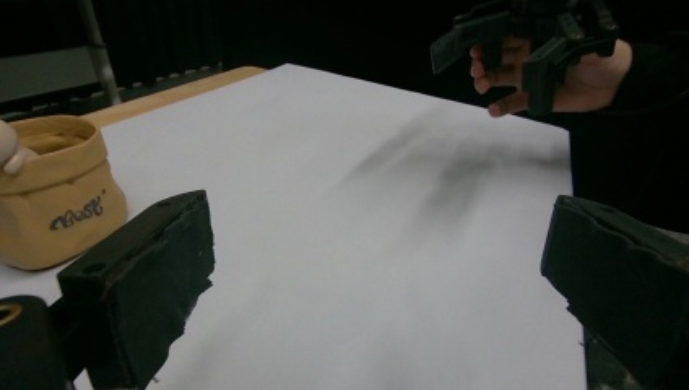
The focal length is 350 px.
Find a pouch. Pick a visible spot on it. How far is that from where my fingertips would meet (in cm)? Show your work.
Where the fingertips would meet: pixel (374, 218), depth ≈ 11.4 cm
Pouch: pixel (64, 200), depth ≈ 22.2 cm
Ahead = object depth − fingertip depth = 22.2 − 11.4 = 10.8 cm
Right of the fingertips ≈ -18.8 cm
Down from the fingertips ≈ -0.4 cm
Straight-line distance = √(ahead² + right² + down²) = √(10.8² + (-18.8)² + (-0.4)²) = 21.7 cm
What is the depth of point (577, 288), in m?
0.081
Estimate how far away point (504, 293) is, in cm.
25.0
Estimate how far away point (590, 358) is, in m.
0.213
